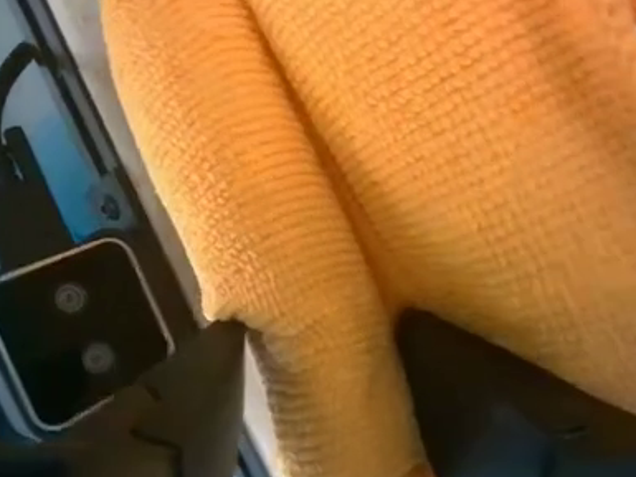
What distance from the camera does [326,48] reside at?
0.083 meters

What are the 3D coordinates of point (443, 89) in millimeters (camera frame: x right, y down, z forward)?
(17, -20, 74)

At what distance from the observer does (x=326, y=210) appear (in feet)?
0.297

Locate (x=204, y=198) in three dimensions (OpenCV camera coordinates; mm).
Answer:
(-19, -7, 89)

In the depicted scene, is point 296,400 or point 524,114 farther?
point 296,400

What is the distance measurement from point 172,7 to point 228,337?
5.7cm

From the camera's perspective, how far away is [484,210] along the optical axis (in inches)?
2.97

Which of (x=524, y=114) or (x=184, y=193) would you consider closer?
(x=524, y=114)

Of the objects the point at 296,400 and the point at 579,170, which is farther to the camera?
the point at 296,400

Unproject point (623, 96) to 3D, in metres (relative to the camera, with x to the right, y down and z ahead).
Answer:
(0.035, -0.016, 0.064)

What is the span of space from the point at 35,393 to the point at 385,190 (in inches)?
4.22

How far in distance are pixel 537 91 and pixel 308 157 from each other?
36 mm

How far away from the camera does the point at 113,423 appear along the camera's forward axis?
0.194 feet

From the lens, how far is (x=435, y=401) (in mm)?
93

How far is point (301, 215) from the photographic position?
0.292 feet

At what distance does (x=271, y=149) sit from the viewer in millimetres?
89

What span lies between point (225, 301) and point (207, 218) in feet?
0.048

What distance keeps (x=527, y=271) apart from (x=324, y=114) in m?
0.039

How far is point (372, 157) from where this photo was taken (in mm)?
84

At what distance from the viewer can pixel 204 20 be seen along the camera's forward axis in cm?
8.8
